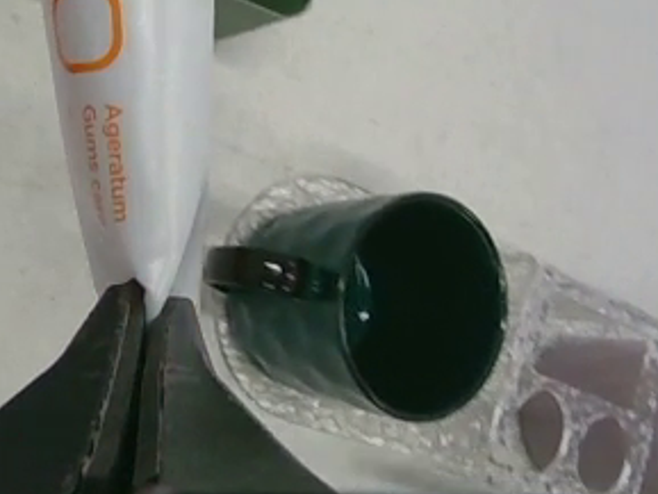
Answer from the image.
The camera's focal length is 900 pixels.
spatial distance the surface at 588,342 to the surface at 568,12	0.221 meters.
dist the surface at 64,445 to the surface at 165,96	0.064 meters.
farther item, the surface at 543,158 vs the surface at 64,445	The surface at 543,158.
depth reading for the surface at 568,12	0.548 meters.
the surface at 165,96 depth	0.130 meters.
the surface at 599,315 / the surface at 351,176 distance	0.128 meters.
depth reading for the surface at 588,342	0.423 meters.
